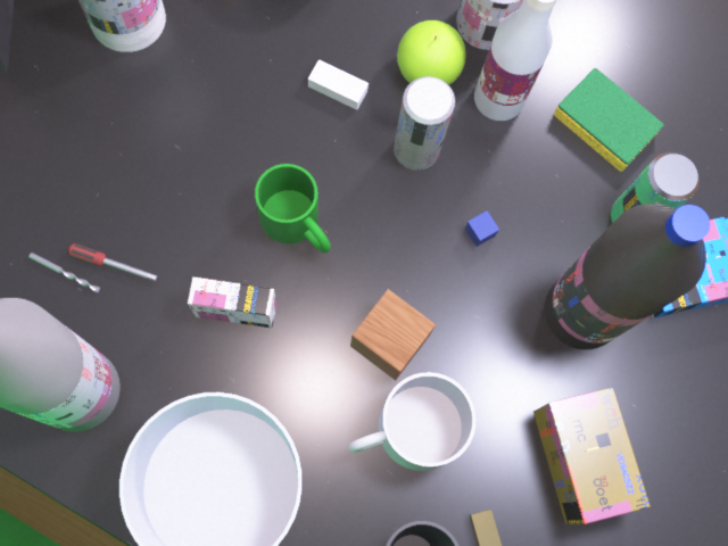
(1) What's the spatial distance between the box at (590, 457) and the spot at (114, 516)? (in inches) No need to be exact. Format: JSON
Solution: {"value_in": 19}
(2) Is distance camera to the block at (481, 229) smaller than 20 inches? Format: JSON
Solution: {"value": false}
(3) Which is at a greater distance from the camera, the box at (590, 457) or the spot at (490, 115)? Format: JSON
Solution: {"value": "spot at (490, 115)"}
